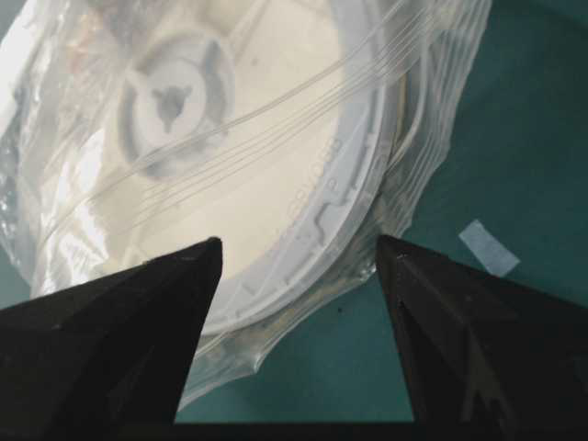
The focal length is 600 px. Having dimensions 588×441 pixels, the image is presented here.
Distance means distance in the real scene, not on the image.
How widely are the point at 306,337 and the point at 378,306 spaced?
29 mm

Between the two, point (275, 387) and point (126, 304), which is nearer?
point (126, 304)

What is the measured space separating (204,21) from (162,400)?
0.159 metres

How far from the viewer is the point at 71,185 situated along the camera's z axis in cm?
26.7

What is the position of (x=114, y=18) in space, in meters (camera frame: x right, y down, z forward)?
(-0.075, -0.091, 0.256)

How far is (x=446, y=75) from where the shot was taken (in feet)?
0.605

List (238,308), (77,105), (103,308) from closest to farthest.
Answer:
1. (103,308)
2. (238,308)
3. (77,105)

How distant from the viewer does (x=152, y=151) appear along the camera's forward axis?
0.242m

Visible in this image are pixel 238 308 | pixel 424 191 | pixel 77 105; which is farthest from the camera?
pixel 77 105

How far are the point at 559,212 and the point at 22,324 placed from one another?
142 millimetres

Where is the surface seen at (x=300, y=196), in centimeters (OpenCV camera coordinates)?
(0.4, -1.2, 20.5)

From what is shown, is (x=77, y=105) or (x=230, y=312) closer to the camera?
(x=230, y=312)

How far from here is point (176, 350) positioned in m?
0.131

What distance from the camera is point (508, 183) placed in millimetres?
176

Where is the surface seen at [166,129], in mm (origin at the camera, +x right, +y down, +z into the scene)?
(-49, -40, 238)

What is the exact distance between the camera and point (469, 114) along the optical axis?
18.3cm

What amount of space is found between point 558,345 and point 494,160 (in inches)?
4.38

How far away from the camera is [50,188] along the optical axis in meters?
0.274

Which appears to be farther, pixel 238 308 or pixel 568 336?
pixel 238 308

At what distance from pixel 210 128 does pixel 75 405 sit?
162 mm

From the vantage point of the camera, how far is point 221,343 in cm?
22.3

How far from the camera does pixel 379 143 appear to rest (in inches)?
7.56
